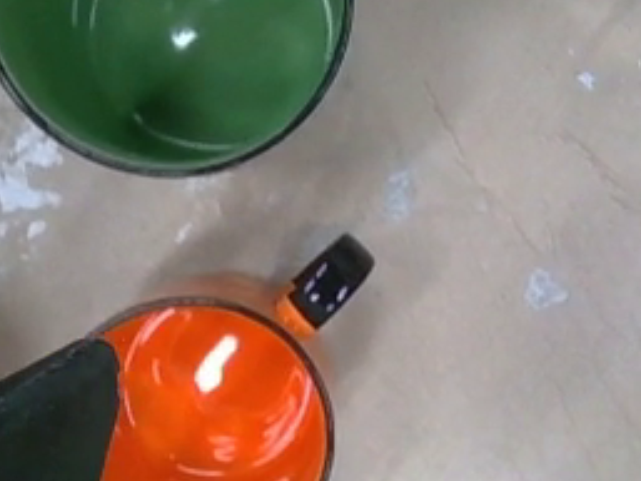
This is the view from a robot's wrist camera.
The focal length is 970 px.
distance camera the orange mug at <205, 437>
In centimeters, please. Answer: The orange mug at <205, 437> lies at roughly 38.8cm from the camera.
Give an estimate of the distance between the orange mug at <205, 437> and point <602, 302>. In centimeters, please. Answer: The distance of the orange mug at <205, 437> from point <602, 302> is about 16.5cm.
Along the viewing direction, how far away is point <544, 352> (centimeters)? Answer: The camera is separated from point <544, 352> by 38.4cm.
